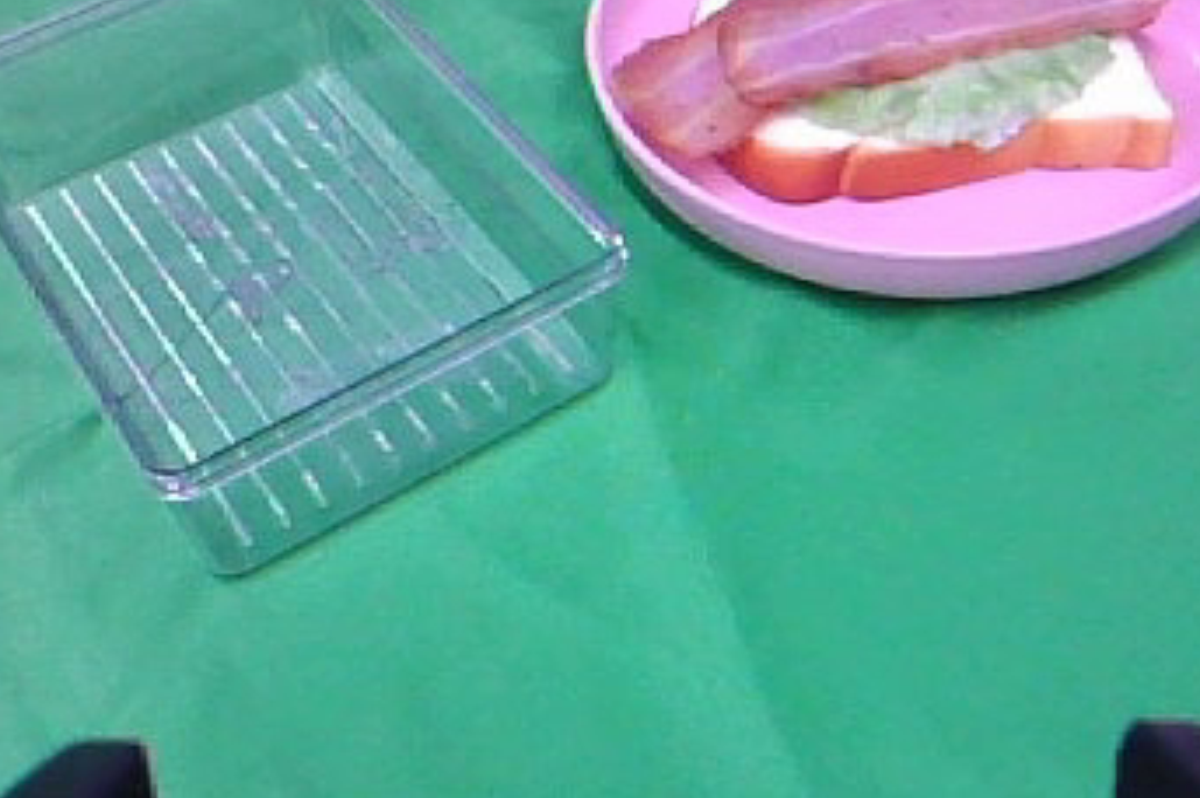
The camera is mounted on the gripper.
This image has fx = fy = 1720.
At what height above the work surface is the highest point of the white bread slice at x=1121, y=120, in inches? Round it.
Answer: 1 inch
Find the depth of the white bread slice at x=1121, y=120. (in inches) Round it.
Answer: 20 inches
